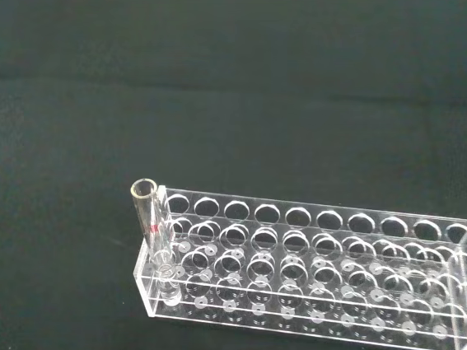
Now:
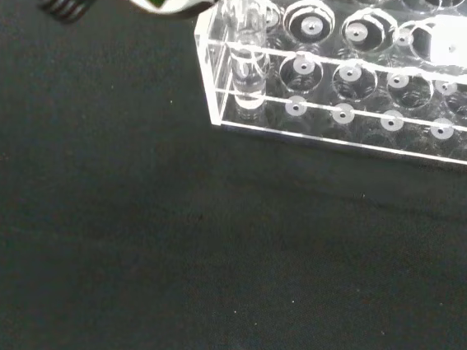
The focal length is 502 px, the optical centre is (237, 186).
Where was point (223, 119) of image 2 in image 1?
[156, 313]
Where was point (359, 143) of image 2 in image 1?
[240, 324]
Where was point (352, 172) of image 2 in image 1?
[237, 344]
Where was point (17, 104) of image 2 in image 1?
[24, 310]
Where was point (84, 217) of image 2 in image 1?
out of view
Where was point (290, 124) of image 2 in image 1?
[198, 314]
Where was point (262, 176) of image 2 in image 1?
out of view
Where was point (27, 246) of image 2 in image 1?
out of view
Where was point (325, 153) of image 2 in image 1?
[220, 332]
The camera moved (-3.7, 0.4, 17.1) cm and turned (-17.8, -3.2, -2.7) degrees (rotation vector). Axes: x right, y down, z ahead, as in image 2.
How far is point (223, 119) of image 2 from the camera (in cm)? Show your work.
In image 1: (156, 313)
Lens distortion: small
Corrected for the turn = (156, 313) rotated by (17.8, 3.2, 2.7) degrees = (185, 151)
Parallax in x = 185 - 223 = -38 px
Pixels from centre = 185 - 237 = -52 px
Depth = (focal length * move right - pixels from centre * move ahead) / parallax = (502 * (-3.7) - (-52) * 17.1) / (-38) = (-1857.4 - (-889.2)) / (-38) = -968.2 / (-38) = 25.5 cm
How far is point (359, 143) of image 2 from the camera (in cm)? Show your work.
In image 1: (240, 324)
Lens distortion: small
Corrected for the turn = (240, 324) rotated by (17.8, 3.2, 2.7) degrees = (265, 165)
Parallax in x = 265 - 359 = -94 px
Pixels from centre = 265 - 237 = 28 px
Depth = (focal length * move right - pixels from centre * move ahead) / parallax = (502 * (-3.7) - 28 * 17.1) / (-94) = (-1857.4 - 478.8) / (-94) = -2336.2 / (-94) = 24.9 cm
